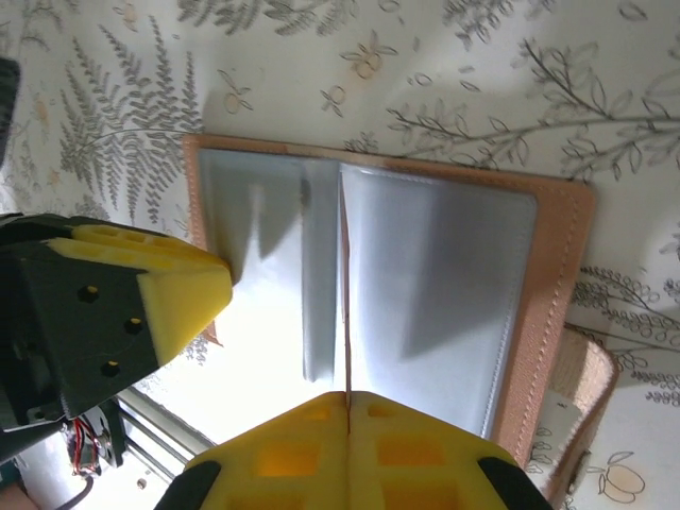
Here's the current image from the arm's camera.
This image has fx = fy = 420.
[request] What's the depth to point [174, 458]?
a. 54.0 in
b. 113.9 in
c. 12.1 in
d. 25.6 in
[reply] c
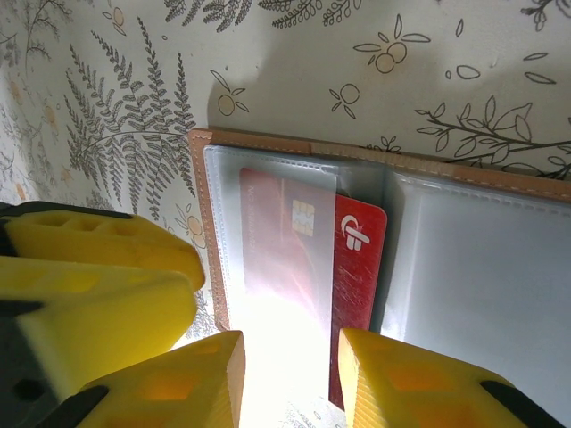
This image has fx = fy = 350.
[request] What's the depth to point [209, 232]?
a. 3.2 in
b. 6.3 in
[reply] b
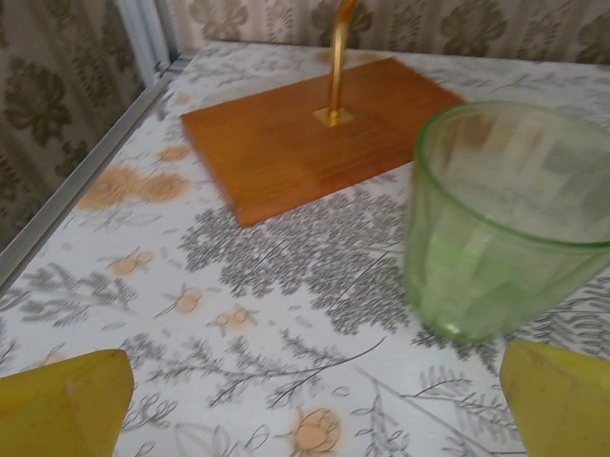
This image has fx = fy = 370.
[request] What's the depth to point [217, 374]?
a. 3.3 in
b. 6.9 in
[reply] b
